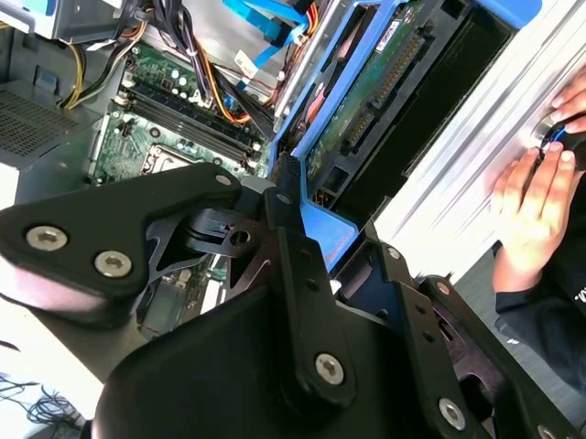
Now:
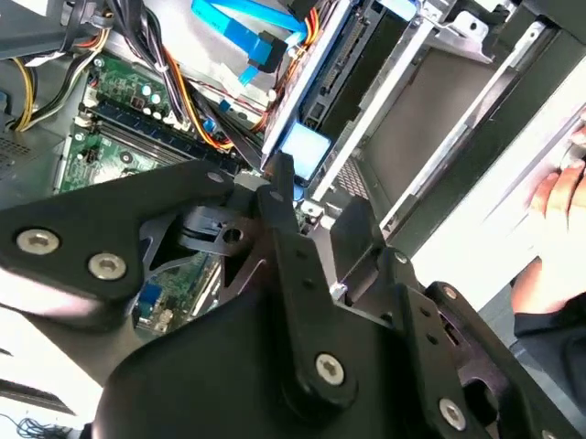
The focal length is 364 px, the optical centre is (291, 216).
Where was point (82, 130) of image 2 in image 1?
[120, 108]
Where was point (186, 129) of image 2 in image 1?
[208, 106]
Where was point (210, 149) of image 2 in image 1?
[227, 125]
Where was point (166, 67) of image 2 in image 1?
[195, 52]
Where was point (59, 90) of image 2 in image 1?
[101, 74]
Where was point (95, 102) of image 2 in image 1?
[133, 83]
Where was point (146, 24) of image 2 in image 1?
[182, 17]
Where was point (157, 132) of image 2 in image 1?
[183, 109]
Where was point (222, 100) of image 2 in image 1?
[240, 80]
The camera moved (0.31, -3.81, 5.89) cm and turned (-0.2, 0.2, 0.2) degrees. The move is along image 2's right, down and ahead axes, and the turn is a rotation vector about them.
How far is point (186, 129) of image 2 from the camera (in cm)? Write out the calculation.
Match in image 1: (208, 106)
Lens distortion: small
Without the rotation = (208, 106) rotated by (0.2, -0.2, -0.2) degrees = (206, 105)
Parallax in y = 105 − 129 = -24 px
Pixels from centre = 105 − 216 = -111 px
Depth = (focal length × move down − pixels from centre × move ahead) ÷ parallax = (364 × (-3.81) − (-111) × 5.89) ÷ (-24) = (-1386.84 − (-653.79)) ÷ (-24) = -733.05 ÷ (-24) = 30.5 cm
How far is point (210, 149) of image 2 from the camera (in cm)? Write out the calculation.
Match in image 1: (227, 125)
Lens distortion: small
Without the rotation = (227, 125) rotated by (0.2, -0.2, -0.2) degrees = (225, 124)
Parallax in y = 124 − 149 = -25 px
Pixels from centre = 124 − 216 = -92 px
Depth = (focal length × move down − pixels from centre × move ahead) ÷ parallax = (364 × (-3.81) − (-92) × 5.89) ÷ (-25) = (-1386.84 − (-541.88)) ÷ (-25) = -844.96 ÷ (-25) = 33.8 cm
